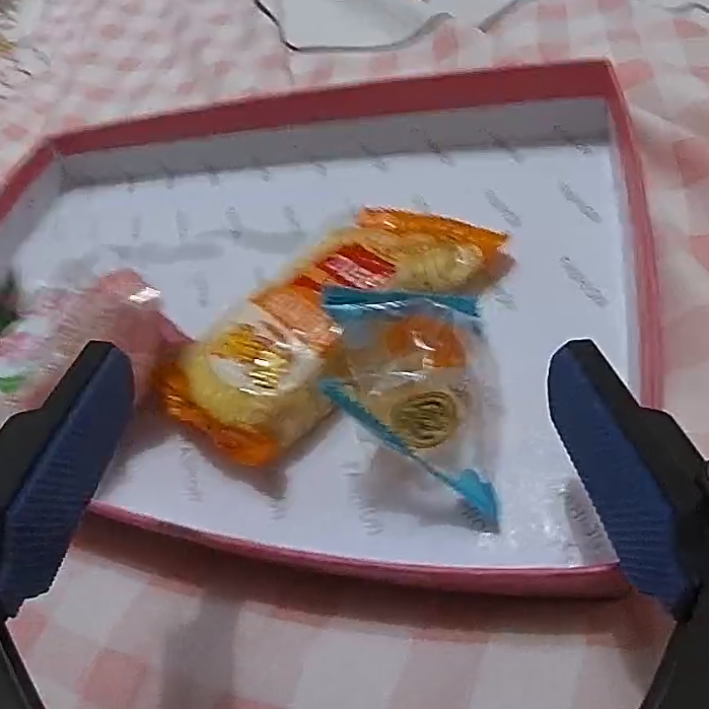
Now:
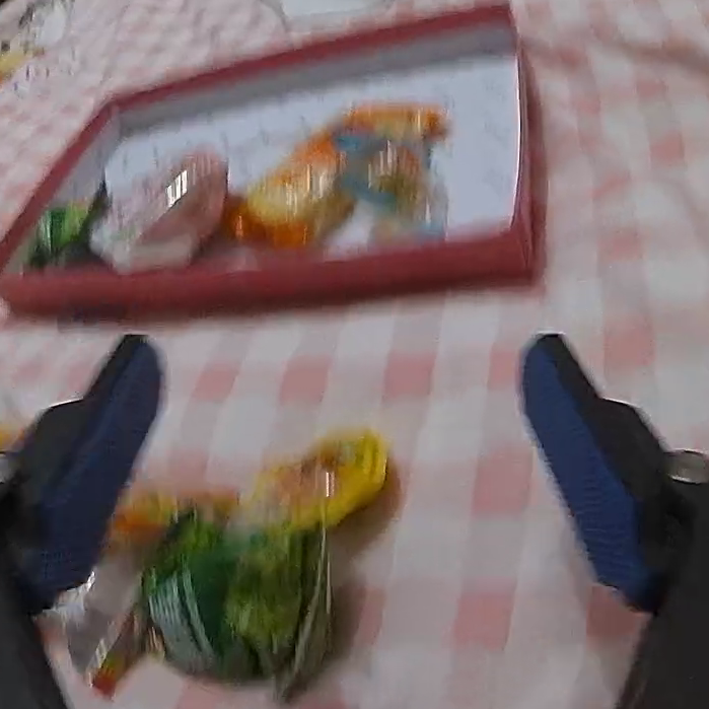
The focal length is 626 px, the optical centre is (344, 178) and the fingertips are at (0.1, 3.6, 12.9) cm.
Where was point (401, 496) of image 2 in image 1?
out of view
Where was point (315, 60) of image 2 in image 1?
[320, 116]
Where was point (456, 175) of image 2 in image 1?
[518, 344]
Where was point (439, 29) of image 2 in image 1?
[497, 94]
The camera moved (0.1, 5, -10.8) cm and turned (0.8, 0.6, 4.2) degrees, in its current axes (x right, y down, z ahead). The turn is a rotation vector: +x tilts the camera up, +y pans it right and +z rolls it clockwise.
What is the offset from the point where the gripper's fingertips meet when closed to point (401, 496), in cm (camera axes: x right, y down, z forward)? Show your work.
In image 1: out of view, so can't triangulate
Estimated depth ≈ 15.8 cm
Right of the camera ≈ 1.6 cm
Down from the camera ≈ 8.9 cm
From the fingertips = (right, down, depth) − fingertips = (1.6, 8.9, 15.8) − (0.1, 3.6, 12.9) = (1.5, 5.3, 2.9) cm
Would the fingertips close on that exact spot? no
